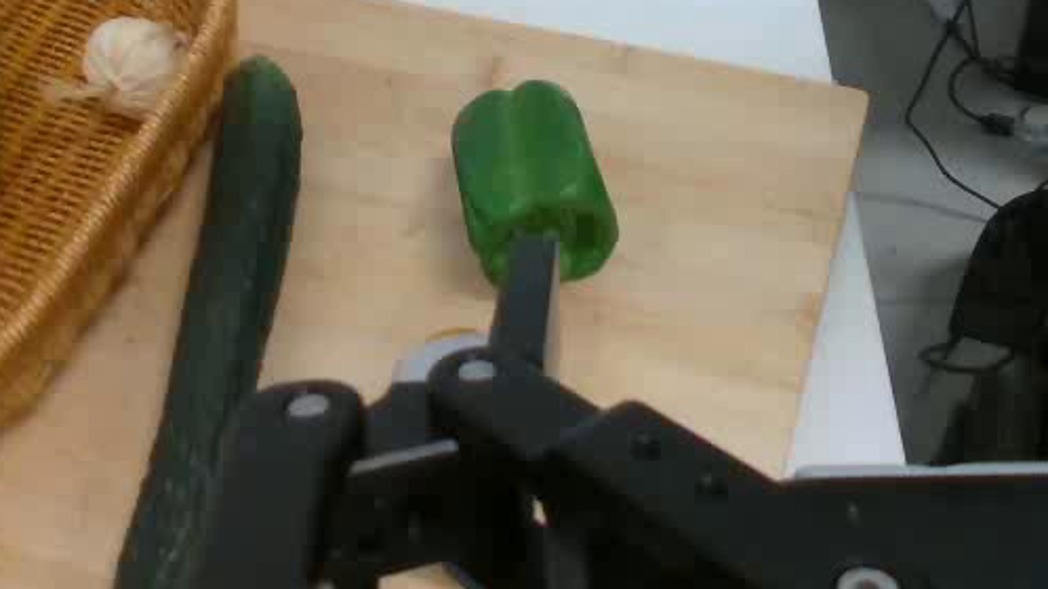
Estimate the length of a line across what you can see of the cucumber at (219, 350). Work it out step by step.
Actual size ≈ 3.4 cm
Endpoints: (176, 341), (259, 359)
Apparent size = √((259 - 176)² + (359 - 341)²) = 85 px
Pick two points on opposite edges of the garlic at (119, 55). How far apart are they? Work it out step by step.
Actual size ≈ 4.4 cm
Endpoints: (108, 107), (128, 17)
Apparent size = √((128 - 108)² + (107 - 17)²) = 92 px
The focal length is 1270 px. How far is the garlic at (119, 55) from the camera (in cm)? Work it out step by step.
Distance = focal length · actual size / apparent size = 1270 · 4.4 / 92 = 60.7 cm
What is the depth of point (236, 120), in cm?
59.4
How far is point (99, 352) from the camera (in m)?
0.567
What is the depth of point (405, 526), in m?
0.132
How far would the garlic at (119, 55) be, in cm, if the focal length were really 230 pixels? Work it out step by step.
Distance = focal length · actual size / apparent size = 230 · 4.4 / 92 = 11.0 cm
